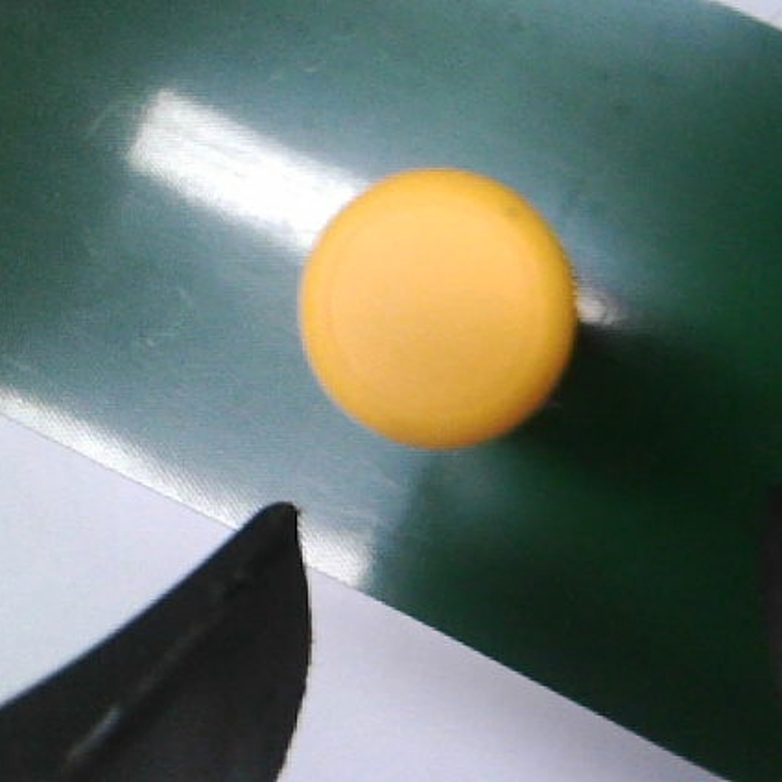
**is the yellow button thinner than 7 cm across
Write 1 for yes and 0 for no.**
1

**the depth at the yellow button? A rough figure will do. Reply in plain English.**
11 cm or so.

